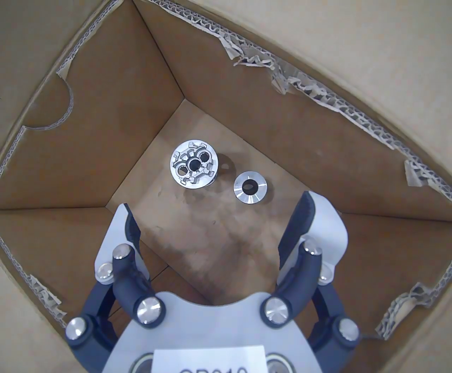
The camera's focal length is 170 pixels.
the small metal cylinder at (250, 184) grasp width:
39mm
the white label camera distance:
52mm
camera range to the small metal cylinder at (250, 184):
212mm
